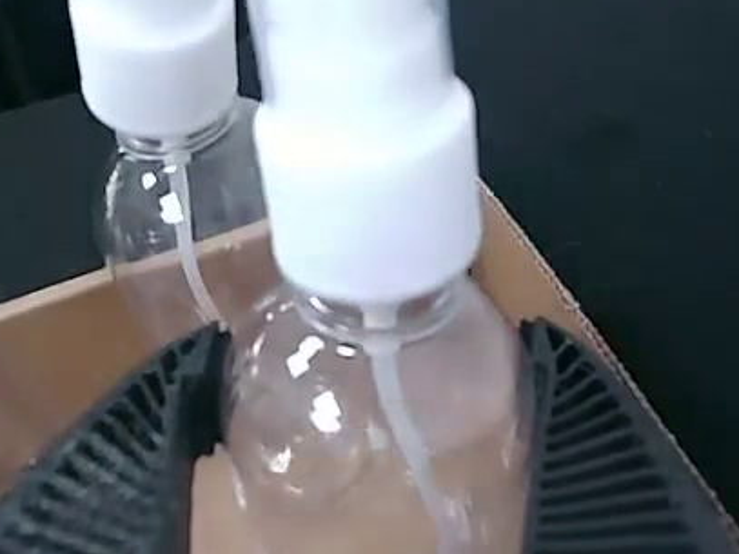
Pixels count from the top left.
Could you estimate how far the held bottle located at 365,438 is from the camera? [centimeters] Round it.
I'd say 11 cm.
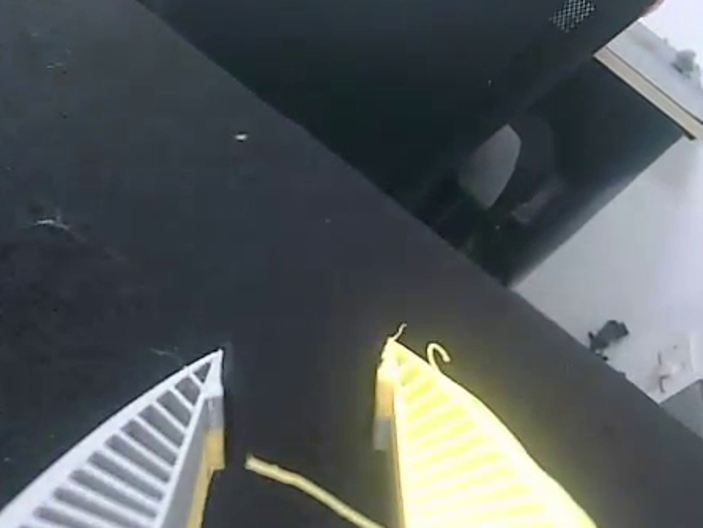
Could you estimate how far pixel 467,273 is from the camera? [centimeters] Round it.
I'd say 48 cm.
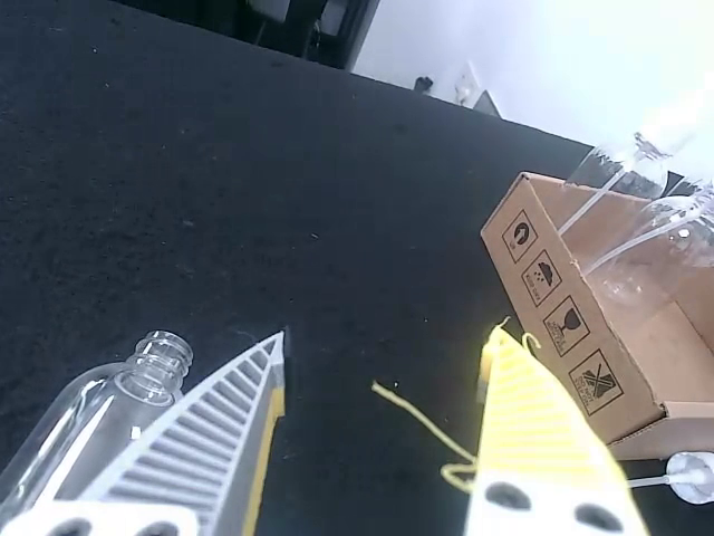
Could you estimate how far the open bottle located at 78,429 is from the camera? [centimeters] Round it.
I'd say 18 cm.
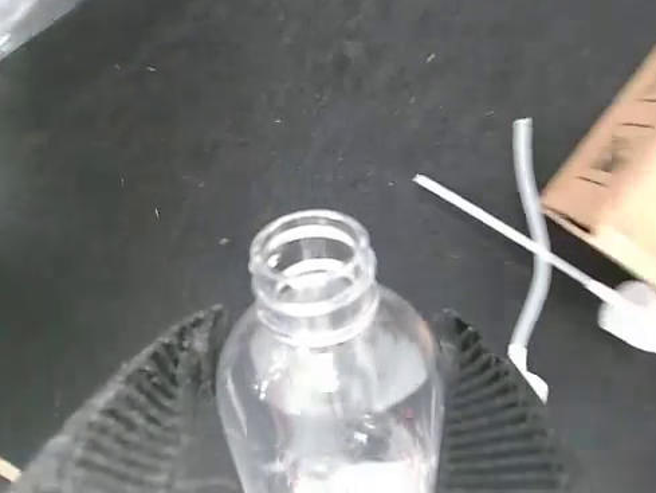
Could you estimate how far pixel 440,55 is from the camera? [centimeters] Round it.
I'd say 23 cm.
